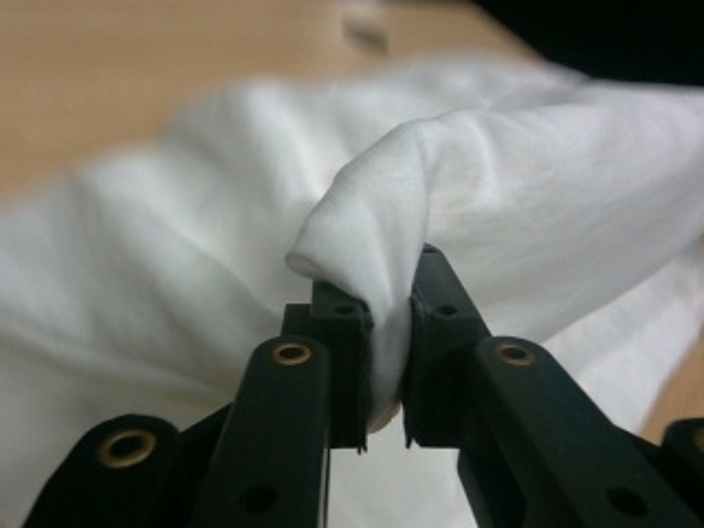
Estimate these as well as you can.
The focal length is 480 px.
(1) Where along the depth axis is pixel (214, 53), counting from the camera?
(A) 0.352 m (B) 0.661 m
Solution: A
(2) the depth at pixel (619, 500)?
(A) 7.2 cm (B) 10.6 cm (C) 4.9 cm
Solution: C
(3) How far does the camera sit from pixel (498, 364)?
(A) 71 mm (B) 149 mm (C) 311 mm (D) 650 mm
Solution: A
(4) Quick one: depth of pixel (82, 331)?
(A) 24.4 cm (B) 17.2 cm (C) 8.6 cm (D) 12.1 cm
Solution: B
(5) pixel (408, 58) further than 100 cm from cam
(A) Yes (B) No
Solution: B
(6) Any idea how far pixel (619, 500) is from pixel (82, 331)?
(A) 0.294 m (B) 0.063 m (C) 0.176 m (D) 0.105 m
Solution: C
